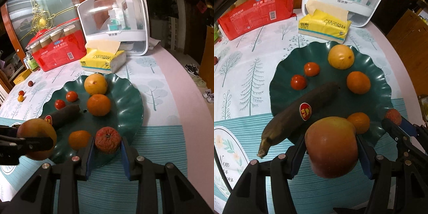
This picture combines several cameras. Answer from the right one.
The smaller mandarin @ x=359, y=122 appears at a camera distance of 14.4 cm.
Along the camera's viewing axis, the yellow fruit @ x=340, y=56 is 17.1 cm out.
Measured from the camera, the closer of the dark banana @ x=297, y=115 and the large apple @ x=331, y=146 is the large apple.
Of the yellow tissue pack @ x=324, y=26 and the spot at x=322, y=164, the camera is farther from the yellow tissue pack @ x=324, y=26.
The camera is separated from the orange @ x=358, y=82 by 16.3 cm.
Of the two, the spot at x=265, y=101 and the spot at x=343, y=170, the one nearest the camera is the spot at x=343, y=170.
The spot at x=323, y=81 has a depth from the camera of 19.3 cm.
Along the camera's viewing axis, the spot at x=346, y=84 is 19.6 cm out.
